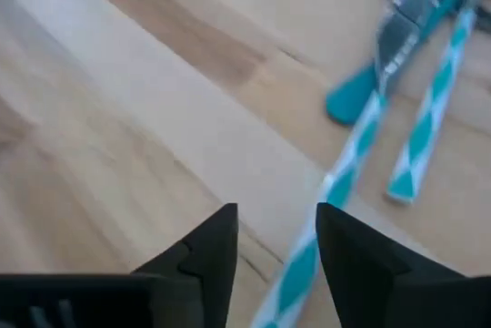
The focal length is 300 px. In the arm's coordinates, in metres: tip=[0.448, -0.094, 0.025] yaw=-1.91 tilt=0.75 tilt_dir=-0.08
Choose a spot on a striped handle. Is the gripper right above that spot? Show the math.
Striped handle: at (337, 190)
Spot straight below the gripper: (287, 226)
Gap right in the image ≈ 0.023 m
Gap up in the image ≈ 0.014 m
Image right, in the arm's axes = (cos(yaw), sin(yaw)) = (cos(-1.91), sin(-1.91)) = (-0.333, -0.943)
Image up, in the arm's axes = (-sin(yaw), cos(yaw)) = (0.943, -0.333)
Move = gap right · image right + gap up · image up = 0.023 · (-0.333, -0.943) + 0.014 · (0.943, -0.333) = (0.006, -0.026) m
Goal = tip + move = (0.448, -0.094) + (0.006, -0.026) = (0.454, -0.120) m
Distance to move = √(0.006² + (-0.026)²) = 0.027 m
Lined up (within 0.02 m)? 0.027 ≥ 0.02, so no
